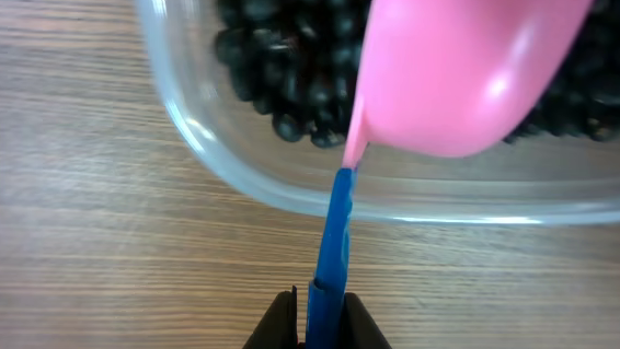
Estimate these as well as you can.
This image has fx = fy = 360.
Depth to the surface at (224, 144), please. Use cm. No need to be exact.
Looks like 17 cm.
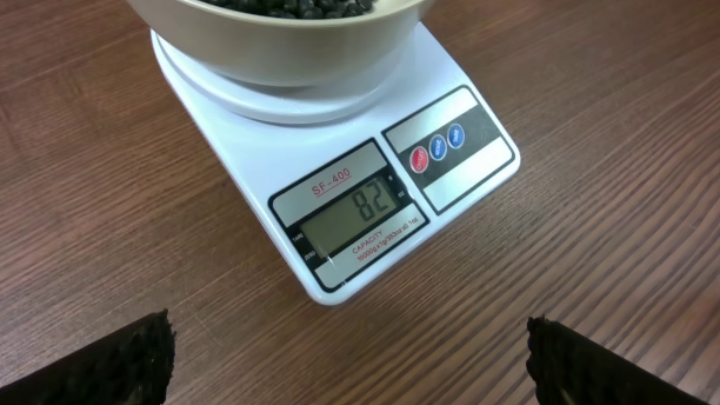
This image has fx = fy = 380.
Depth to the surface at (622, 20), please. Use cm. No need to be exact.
Looks like 32 cm.
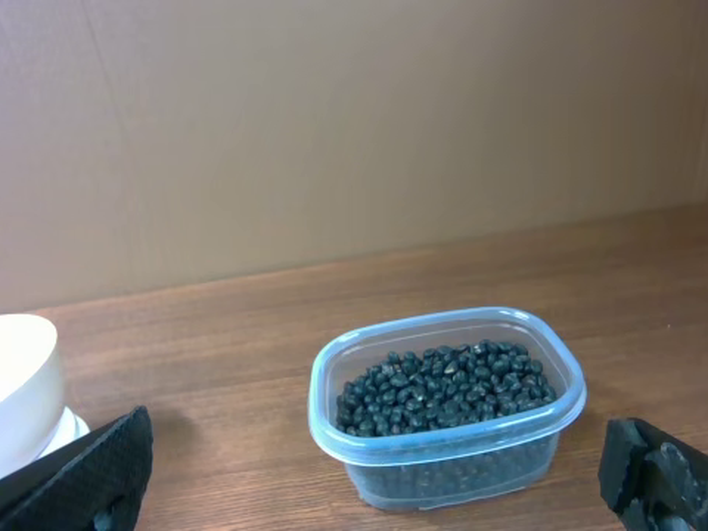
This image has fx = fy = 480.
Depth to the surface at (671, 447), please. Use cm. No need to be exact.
Looks like 7 cm.
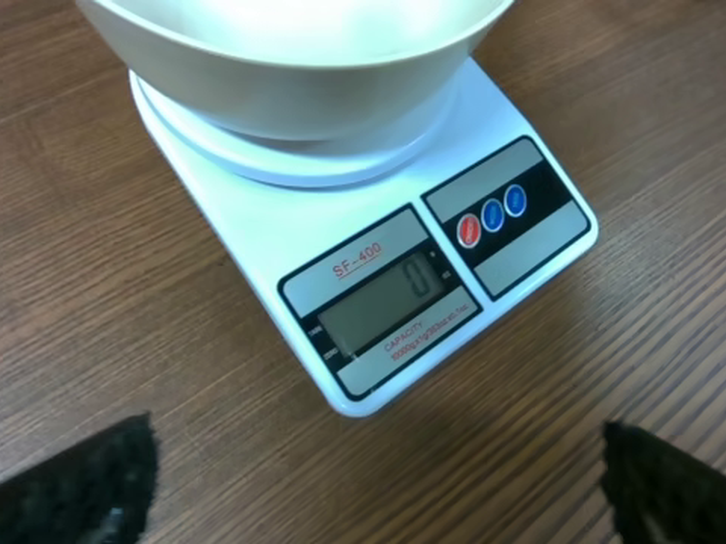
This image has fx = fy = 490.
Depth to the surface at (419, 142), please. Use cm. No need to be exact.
Looks like 21 cm.
